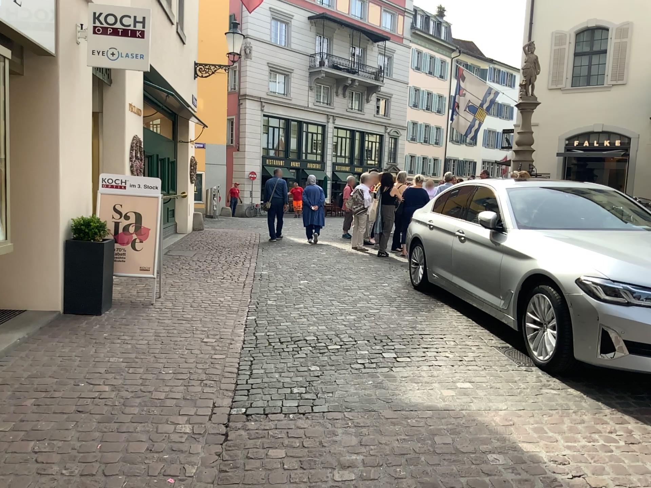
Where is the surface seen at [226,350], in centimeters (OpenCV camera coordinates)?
(-73, 83, 423)

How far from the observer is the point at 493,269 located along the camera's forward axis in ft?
15.6

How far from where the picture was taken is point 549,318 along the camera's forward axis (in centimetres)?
383

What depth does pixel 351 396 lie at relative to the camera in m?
3.39

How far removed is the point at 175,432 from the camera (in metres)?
2.88

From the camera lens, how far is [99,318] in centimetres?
497

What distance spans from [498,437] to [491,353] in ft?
4.84

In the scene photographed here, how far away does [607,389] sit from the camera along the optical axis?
3463 millimetres

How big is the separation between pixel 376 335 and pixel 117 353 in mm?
2103

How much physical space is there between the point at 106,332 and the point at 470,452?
3.13 meters

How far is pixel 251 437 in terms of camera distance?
9.36ft

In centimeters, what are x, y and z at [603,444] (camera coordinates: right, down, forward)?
(146, 104, 280)

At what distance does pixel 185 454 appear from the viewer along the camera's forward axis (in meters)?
2.66

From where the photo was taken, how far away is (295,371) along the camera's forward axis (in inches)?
150

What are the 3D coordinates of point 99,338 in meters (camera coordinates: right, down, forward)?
(-1.78, 0.76, 4.36)

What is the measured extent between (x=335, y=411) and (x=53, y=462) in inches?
58.4
